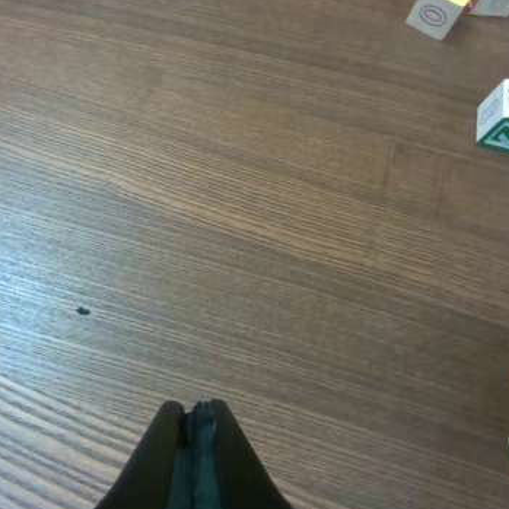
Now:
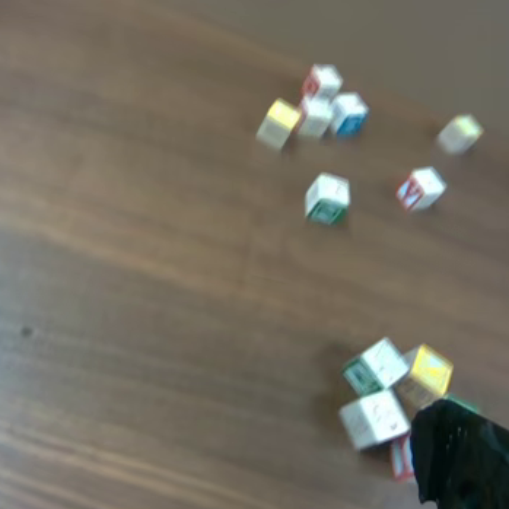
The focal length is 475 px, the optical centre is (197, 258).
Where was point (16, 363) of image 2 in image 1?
[70, 353]
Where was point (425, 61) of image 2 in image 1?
out of view
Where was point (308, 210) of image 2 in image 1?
[480, 134]
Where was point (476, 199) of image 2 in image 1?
out of view
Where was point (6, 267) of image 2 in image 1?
[62, 227]
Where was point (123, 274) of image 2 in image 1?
[207, 235]
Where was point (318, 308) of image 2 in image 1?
[486, 283]
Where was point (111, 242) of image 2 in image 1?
[193, 190]
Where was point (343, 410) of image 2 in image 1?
out of view
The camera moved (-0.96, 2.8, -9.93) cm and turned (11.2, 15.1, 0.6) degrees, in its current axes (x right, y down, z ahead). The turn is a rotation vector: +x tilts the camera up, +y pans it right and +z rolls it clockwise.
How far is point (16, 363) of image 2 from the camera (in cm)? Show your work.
Same point in image 1: (70, 353)
Lens distortion: small
Corrected for the turn = (70, 353) rotated by (-11.2, -15.1, -0.6) degrees = (-91, 476)
Parallax in y = 476 − 363 = 113 px
Pixels from centre = 476 − 258 = 218 px
Depth = (focal length × move down − pixels from centre × move ahead) ÷ parallax = (475 × 2.8 − 218 × (-9.93)) ÷ 113 = (1330 − (-2164.74)) ÷ 113 = 3494.74 ÷ 113 = 30.9 cm
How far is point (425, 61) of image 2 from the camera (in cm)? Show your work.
Same point in image 1: out of view, so can't triangulate
Depth by eye ≈ 58.4 cm
